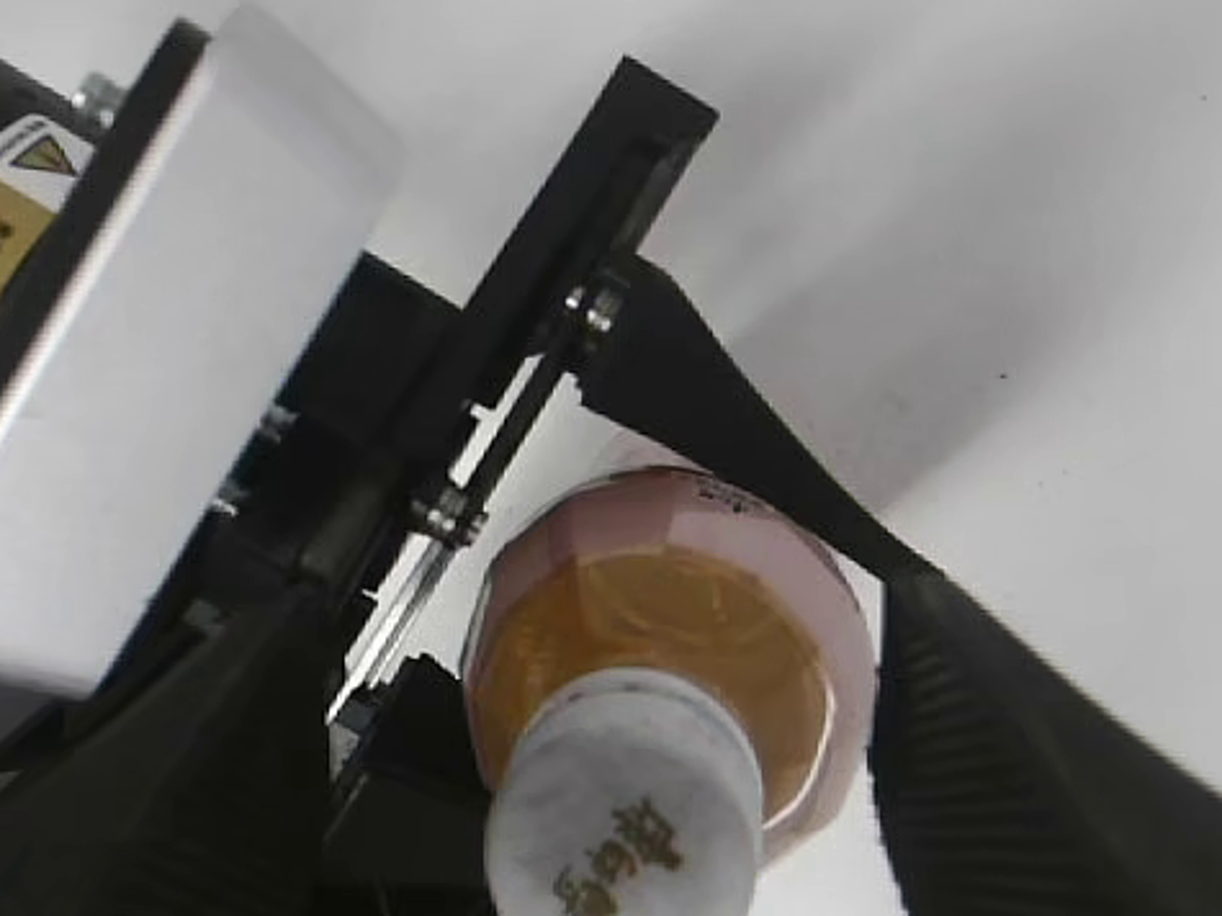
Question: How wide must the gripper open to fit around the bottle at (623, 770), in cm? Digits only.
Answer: 5.6

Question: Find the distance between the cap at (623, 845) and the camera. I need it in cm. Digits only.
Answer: 13.3

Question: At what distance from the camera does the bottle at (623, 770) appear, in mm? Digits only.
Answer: 133

